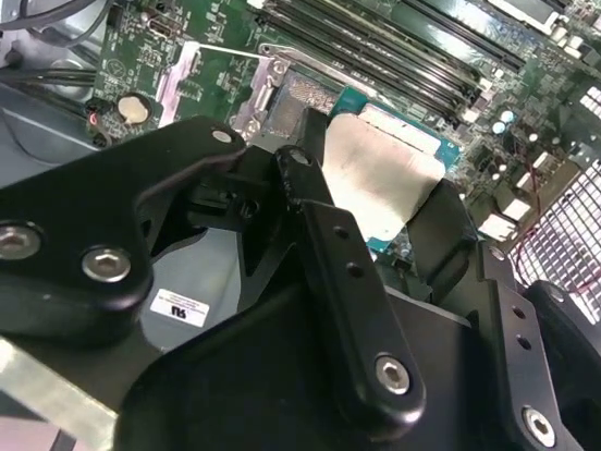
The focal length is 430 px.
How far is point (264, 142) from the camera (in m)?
0.304
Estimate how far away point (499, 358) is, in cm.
7.9
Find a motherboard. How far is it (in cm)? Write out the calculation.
Position in the image: (465, 28)
Endpoints: (100, 64), (596, 64)
Size in pixels = 596 - 100 = 496 px
Physical size ≈ 29.7 cm
Distance from the camera = focal length × physical size / size in pixels = 430 × 29.7 / 496 = 25.7 cm
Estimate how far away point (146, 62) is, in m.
0.283
